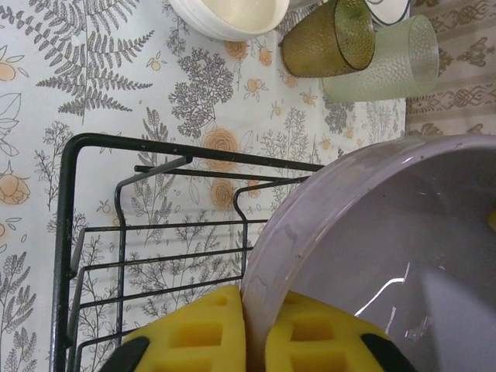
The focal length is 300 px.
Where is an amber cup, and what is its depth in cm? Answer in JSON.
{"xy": [331, 43], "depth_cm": 27.2}
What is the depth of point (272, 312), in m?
0.070
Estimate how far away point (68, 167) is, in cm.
10.5
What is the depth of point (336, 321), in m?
0.069
